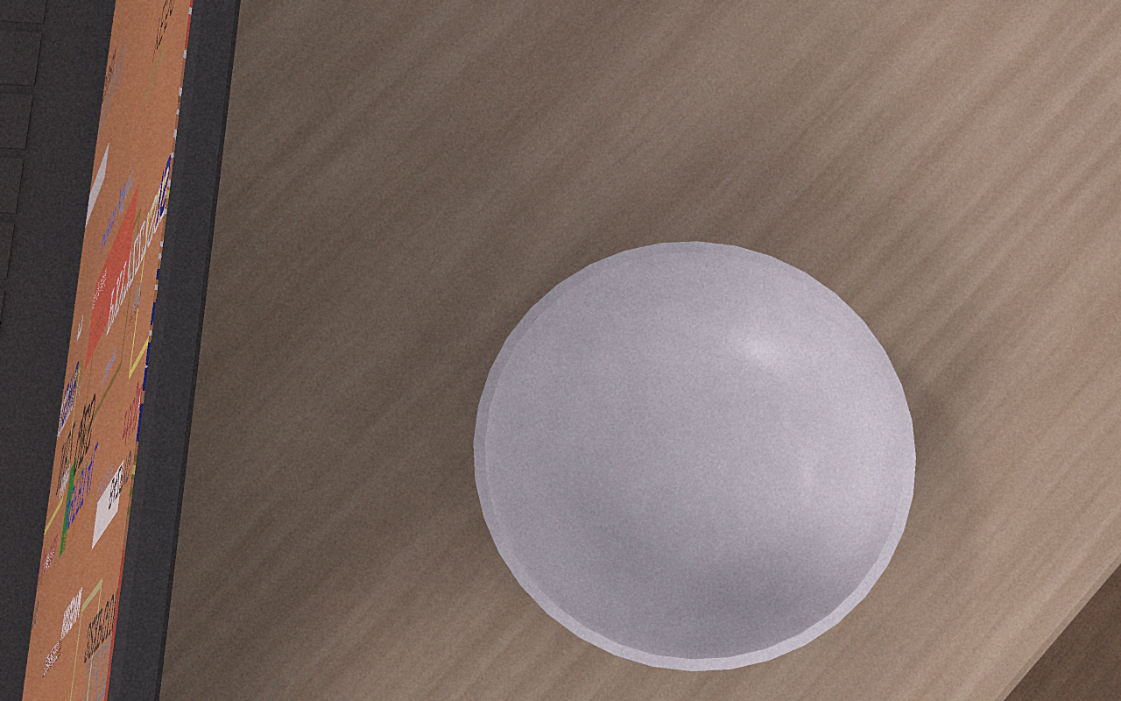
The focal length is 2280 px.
Q: Length of the straight line joining the bowl located at x=694, y=456 and the point at x=817, y=495? Round it. Don't use digits.
A: Three centimetres.
Q: Find how much deeper the point at x=744, y=14 is than the point at x=102, y=461 in this image. Round it. Don't use digits.
A: Twenty centimetres.
Q: Give me the depth of the bowl located at x=694, y=456. Round it. Don't use digits.
A: Sixty-two centimetres.
Q: How far does the point at x=817, y=495 lie from the point of view of this shot? Round it. Don't use digits.
A: Sixty-one centimetres.
